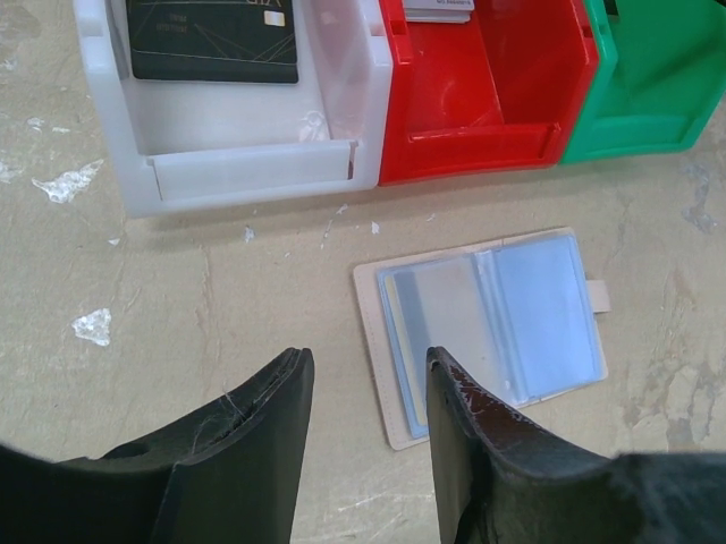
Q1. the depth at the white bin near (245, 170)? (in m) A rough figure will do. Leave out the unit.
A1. 0.23

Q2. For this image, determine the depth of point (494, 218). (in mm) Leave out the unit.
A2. 310

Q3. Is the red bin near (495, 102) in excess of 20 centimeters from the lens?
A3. yep

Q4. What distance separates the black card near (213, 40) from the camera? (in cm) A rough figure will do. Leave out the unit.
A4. 27

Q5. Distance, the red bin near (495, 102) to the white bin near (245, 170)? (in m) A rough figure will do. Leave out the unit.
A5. 0.18

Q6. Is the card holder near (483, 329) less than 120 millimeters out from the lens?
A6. nope

